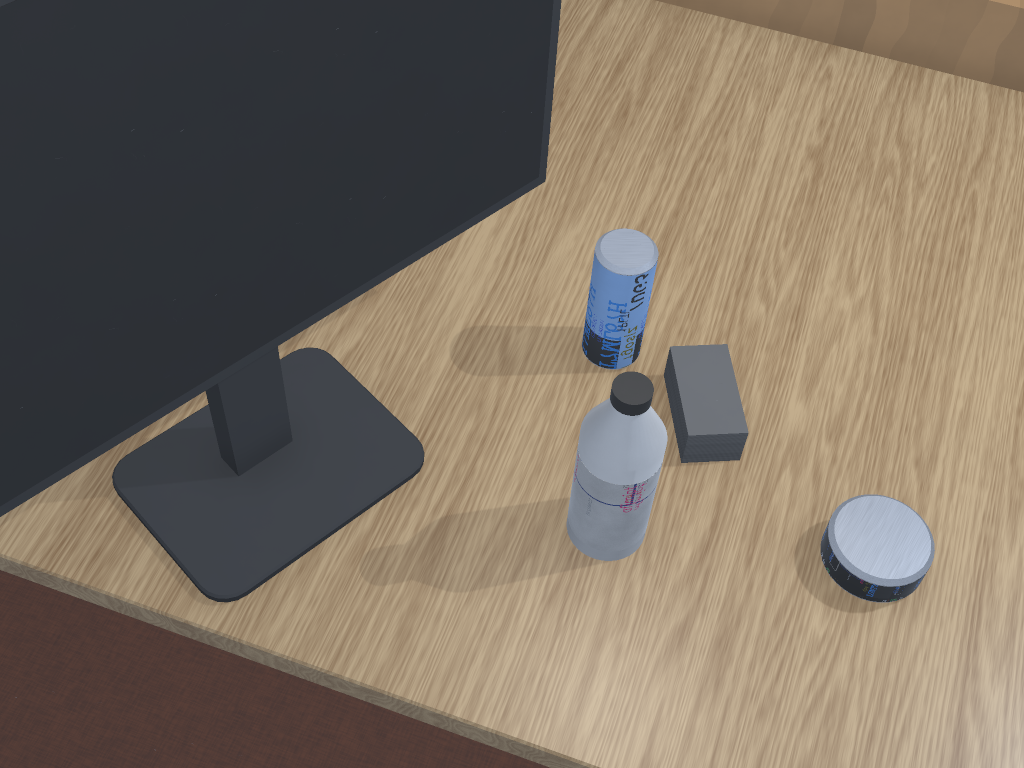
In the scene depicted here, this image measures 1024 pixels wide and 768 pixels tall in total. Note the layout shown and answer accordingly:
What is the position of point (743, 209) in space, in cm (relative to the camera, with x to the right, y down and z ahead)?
(23.3, -17.5, 130.2)

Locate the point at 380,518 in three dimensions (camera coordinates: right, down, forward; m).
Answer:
(-0.108, 0.110, 1.064)

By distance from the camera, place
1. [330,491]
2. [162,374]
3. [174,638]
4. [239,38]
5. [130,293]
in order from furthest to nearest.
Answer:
[174,638] → [330,491] → [162,374] → [130,293] → [239,38]

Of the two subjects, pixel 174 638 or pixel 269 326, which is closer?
pixel 269 326

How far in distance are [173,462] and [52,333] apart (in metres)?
0.291

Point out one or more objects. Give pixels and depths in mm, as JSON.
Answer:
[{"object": "monitor", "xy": [238, 242], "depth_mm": 871}, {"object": "block", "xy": [705, 403], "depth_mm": 1100}]

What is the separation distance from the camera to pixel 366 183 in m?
0.928

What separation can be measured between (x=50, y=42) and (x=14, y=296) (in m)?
0.164

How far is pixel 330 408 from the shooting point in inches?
43.99

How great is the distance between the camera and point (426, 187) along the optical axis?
3.224 ft

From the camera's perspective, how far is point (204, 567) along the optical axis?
1018 millimetres

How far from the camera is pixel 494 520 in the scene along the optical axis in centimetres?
106.8

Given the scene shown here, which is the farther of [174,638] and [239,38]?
[174,638]

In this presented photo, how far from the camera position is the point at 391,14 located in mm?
836

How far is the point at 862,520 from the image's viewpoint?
104.2 cm

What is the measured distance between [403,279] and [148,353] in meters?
0.384

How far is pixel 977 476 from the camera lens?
111.6cm

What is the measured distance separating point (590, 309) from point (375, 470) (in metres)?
0.232
